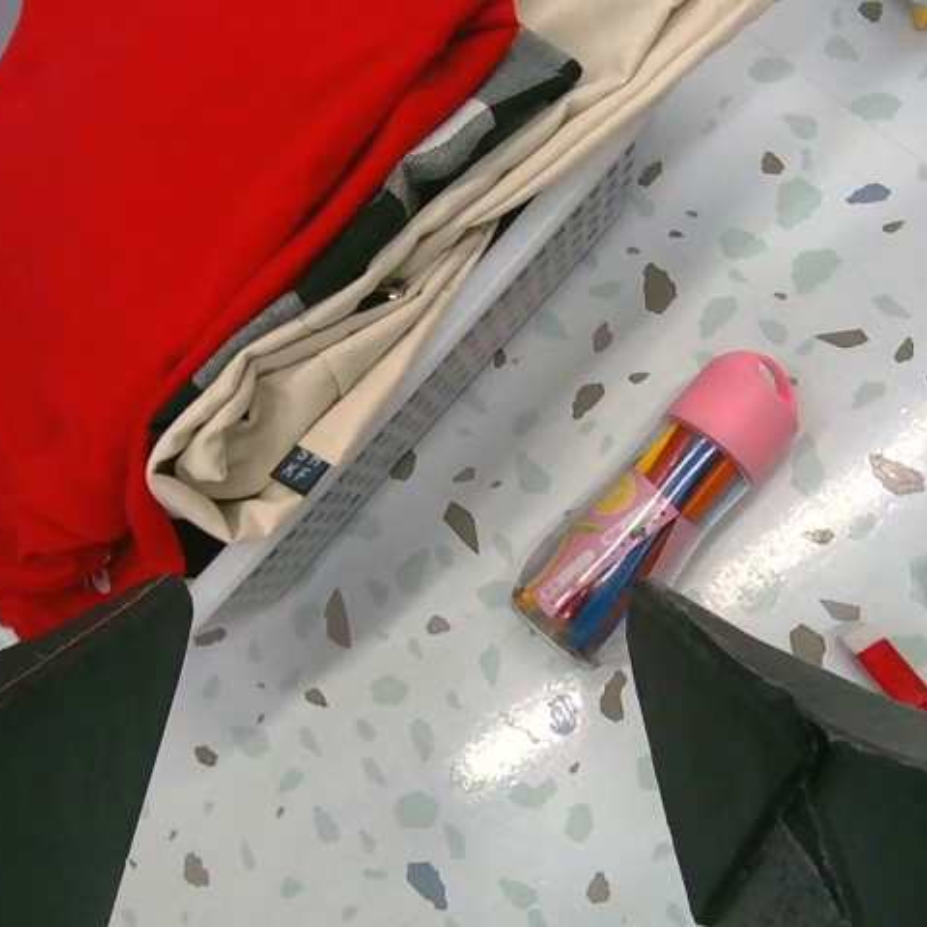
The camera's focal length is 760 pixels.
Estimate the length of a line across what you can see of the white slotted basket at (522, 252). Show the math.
Actual span ≈ 24.8 cm
Opposite edges: (219, 609), (637, 140)
Span in pixels = √((637 − 219)² + (609 − 140)²) = 628 px
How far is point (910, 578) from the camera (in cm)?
27.0
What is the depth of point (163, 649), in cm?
13.3
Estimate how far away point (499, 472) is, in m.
0.341
